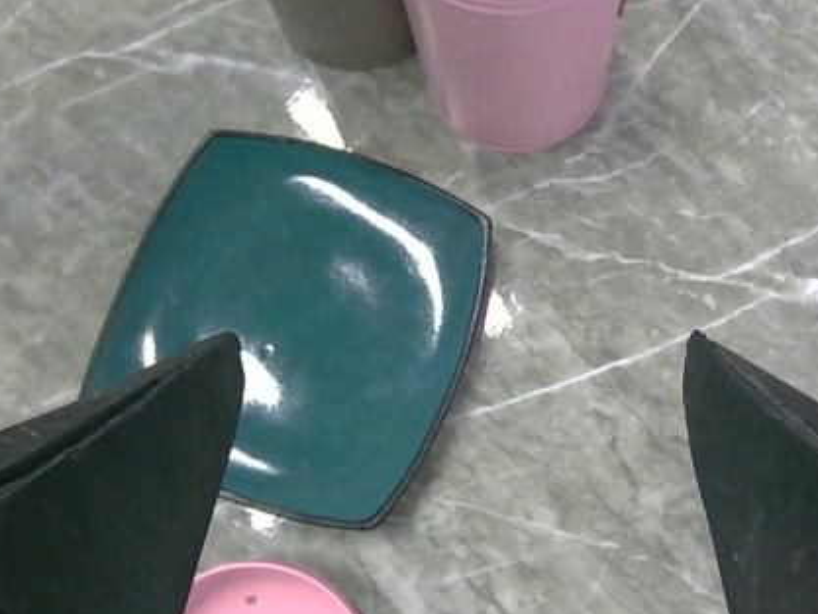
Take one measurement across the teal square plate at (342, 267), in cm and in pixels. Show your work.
Real span ≈ 18.7 cm
Edges: (135, 252), (452, 394)
Span in the image = √((452 - 135)² + (394 - 252)²) = 347 px
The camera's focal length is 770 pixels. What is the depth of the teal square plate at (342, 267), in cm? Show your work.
Depth = focal length · real span / span in the image = 770 · 18.7 / 347 = 41.5 cm
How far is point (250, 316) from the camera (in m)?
0.41
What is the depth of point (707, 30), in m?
0.45
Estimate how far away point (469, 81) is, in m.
0.37
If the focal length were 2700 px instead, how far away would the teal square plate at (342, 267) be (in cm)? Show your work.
Depth = focal length · real span / span in the image = 2700 · 18.7 / 347 = 145.5 cm
